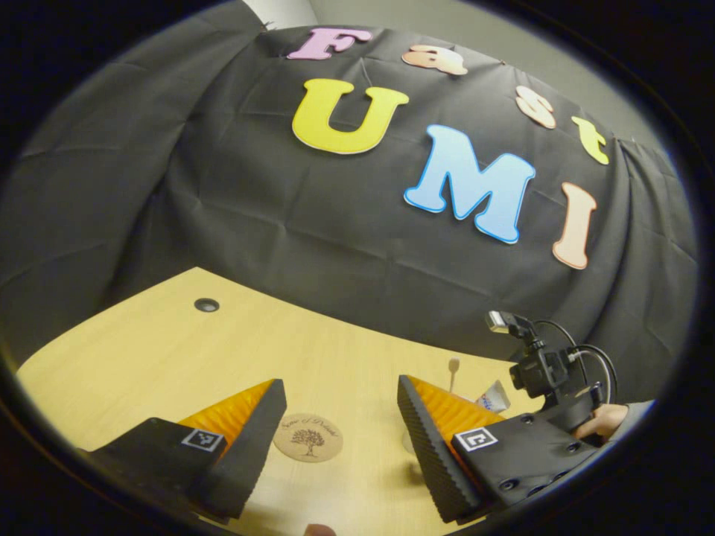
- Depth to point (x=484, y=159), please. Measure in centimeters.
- 64.9 cm
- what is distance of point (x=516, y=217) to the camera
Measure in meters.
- 0.667 m
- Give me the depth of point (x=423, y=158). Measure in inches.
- 26.6 in
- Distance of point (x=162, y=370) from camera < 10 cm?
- Nope
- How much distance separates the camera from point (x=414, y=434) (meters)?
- 0.091 m
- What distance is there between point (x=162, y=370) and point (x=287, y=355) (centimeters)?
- 24.7 cm
